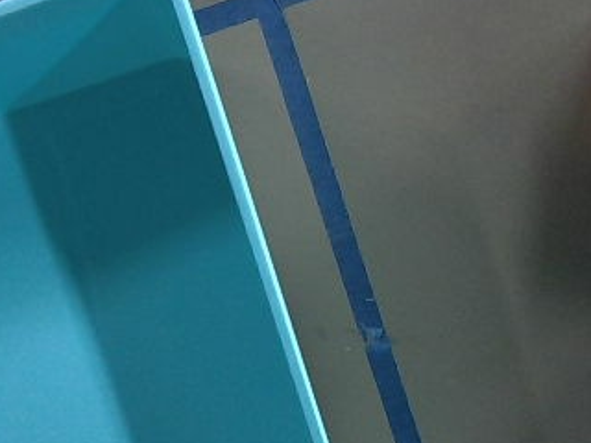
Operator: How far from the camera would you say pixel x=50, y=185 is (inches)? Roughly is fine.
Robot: 13 inches.
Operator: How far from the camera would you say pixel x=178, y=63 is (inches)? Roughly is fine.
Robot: 13 inches.
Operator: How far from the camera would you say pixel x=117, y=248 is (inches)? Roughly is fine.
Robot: 13 inches.
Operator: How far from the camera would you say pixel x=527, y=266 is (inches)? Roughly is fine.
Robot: 13 inches.
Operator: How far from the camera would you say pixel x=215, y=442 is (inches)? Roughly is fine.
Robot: 13 inches.
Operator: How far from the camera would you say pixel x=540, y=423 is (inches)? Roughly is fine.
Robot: 13 inches.
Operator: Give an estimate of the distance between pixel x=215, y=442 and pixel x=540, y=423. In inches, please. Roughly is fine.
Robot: 5 inches.
